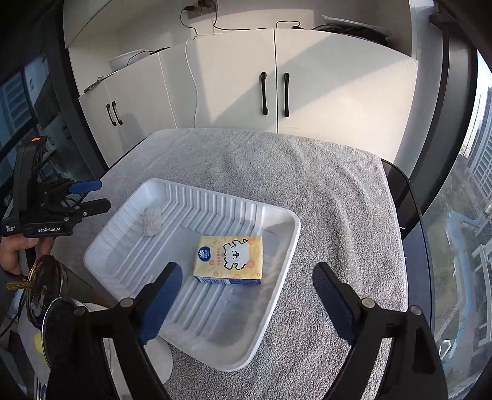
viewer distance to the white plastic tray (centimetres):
17
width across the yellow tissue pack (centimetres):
7
